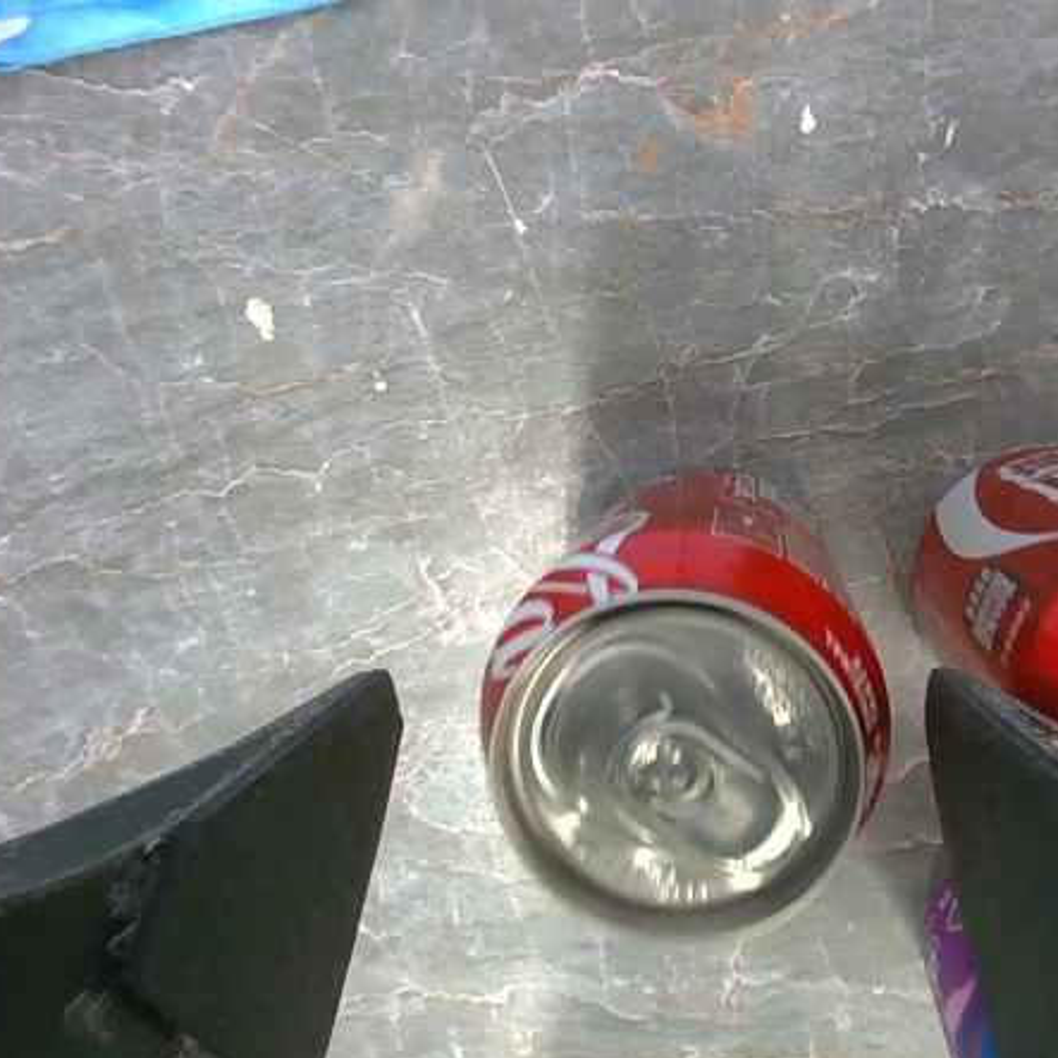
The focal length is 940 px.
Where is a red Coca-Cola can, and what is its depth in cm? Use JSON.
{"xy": [686, 705], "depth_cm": 13.0}
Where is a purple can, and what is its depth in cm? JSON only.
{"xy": [968, 1040], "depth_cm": 20.4}
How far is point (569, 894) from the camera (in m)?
0.139
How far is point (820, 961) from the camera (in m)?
0.265
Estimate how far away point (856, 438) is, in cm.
23.2
